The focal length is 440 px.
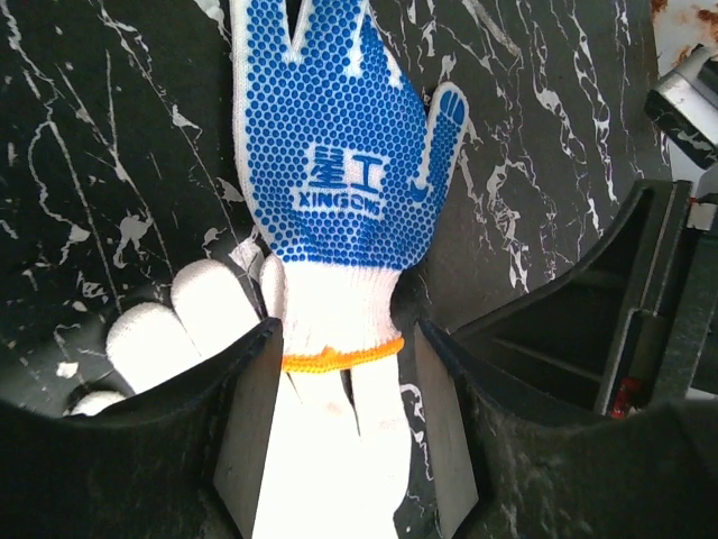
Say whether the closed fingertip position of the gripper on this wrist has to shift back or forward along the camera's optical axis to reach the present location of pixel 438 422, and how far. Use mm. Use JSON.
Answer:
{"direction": "back", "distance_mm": 44}

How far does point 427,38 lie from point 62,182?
193 mm

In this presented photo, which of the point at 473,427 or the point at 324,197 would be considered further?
the point at 324,197

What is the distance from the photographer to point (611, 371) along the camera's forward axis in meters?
0.165

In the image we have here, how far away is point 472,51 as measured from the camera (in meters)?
0.259

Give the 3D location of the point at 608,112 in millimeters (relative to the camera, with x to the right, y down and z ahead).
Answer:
(211, -131, 356)

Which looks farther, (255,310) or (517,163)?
(517,163)

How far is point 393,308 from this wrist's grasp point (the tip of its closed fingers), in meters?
0.099

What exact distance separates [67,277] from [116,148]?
0.050 metres

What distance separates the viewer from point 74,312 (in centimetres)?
15.8

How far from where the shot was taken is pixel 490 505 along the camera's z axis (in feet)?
0.223

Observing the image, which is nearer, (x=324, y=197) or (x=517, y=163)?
(x=324, y=197)

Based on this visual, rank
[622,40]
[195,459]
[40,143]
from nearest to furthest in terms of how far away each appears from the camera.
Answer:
[195,459] → [40,143] → [622,40]

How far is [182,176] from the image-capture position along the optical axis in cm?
17.4

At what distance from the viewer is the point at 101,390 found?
0.542 feet

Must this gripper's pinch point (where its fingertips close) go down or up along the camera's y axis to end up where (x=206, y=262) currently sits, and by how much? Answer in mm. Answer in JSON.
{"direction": "up", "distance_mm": 23}

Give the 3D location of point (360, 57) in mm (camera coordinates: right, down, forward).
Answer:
(4, -94, 191)

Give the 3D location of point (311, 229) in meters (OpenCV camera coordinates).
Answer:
(-0.018, -0.020, 0.203)

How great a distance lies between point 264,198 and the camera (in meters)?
0.183

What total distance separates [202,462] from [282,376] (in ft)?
0.413

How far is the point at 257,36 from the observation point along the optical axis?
0.178 metres

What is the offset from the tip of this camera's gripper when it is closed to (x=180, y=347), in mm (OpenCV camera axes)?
(-67, 11, 26)

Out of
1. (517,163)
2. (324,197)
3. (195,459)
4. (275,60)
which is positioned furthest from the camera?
(517,163)

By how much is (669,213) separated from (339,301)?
5.30 inches

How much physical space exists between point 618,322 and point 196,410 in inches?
6.14

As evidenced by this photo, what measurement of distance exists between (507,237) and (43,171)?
258 mm

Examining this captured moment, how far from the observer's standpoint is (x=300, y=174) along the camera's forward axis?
0.199m
